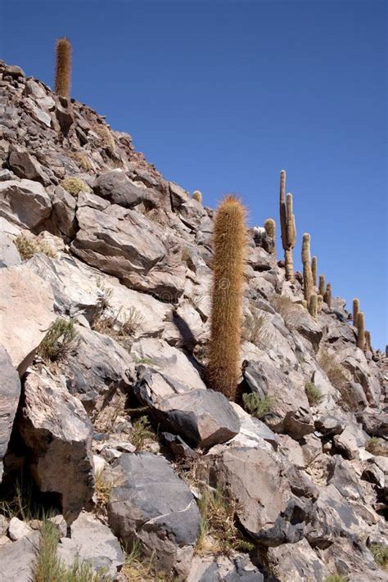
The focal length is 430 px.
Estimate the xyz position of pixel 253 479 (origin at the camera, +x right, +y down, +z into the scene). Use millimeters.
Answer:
(634, 2010, 4586)

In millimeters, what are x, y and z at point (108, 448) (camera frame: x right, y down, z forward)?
(-864, 1596, 4340)

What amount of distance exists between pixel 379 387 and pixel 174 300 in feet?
40.3

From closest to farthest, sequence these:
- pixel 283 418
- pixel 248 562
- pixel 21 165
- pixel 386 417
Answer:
pixel 248 562
pixel 283 418
pixel 21 165
pixel 386 417

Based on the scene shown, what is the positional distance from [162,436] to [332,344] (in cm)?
1483

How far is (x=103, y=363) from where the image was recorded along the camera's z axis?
5043 mm

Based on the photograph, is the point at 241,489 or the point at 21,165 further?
the point at 21,165

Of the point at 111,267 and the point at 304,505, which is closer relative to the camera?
the point at 304,505

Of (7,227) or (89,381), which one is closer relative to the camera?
(89,381)

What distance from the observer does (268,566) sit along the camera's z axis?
433 cm

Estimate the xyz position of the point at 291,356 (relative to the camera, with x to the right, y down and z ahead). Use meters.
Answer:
(2.24, 1.52, 9.94)

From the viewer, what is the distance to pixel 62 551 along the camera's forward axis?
315 cm

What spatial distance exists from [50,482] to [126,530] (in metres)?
0.81

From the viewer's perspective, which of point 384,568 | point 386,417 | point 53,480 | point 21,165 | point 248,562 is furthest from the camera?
point 386,417

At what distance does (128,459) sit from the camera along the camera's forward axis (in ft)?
13.8

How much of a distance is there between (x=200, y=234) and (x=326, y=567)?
10239 mm

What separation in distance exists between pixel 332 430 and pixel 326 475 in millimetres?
1118

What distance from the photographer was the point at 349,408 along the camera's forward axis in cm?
1195

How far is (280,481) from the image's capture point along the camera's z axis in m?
4.62

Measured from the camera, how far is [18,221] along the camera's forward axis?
722cm

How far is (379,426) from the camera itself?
1091 centimetres

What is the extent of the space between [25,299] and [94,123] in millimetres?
14628

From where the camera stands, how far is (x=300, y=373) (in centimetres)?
955
